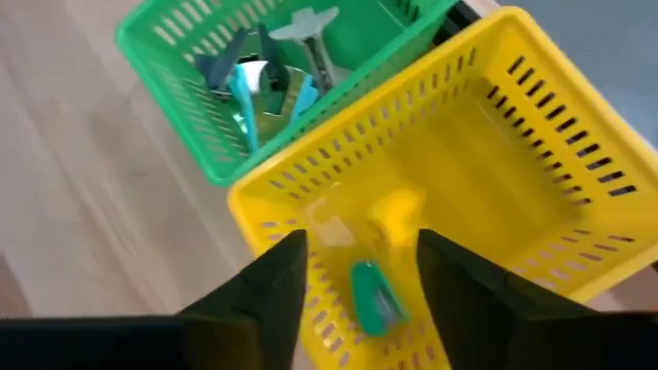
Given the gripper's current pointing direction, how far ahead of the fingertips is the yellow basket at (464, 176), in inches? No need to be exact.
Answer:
3 in.
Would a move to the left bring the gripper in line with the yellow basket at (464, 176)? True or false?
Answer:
False.
